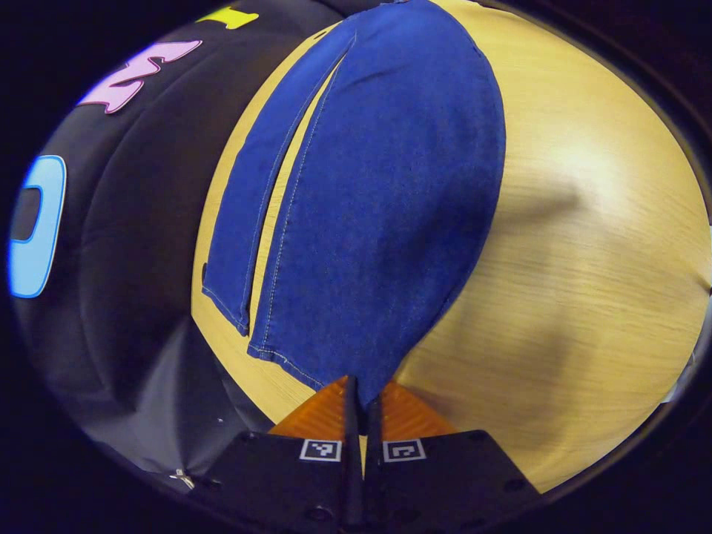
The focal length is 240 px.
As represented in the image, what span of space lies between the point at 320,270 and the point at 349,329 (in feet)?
0.18

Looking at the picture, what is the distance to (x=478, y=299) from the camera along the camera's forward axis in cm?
10.0

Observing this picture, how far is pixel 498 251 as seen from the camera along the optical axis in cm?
9.6

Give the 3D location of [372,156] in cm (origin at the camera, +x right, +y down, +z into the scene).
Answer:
(1.1, -8.8, 15.0)

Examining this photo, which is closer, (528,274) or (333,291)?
(528,274)

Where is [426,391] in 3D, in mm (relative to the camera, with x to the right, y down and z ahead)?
(38, 77, 109)

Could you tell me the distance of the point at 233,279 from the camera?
0.956 ft

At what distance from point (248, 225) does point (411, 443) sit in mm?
294

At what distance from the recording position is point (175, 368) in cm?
39.6

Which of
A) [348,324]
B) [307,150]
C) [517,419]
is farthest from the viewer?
[307,150]

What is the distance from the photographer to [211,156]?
44.7cm

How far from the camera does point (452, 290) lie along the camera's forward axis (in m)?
0.11

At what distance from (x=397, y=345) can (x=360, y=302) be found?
38 mm

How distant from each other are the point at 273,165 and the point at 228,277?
18.3 cm

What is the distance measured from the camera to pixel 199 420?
1.170ft

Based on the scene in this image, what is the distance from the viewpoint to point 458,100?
104 mm

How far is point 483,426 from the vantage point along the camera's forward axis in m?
0.08

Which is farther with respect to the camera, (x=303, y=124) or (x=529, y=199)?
(x=303, y=124)

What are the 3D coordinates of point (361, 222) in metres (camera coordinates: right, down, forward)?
(0.003, -0.033, 0.149)

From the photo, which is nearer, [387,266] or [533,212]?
[533,212]

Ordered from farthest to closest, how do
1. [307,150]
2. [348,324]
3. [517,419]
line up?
[307,150] → [348,324] → [517,419]

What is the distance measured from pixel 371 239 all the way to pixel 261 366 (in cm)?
21.0

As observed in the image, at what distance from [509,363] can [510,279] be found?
0.148ft
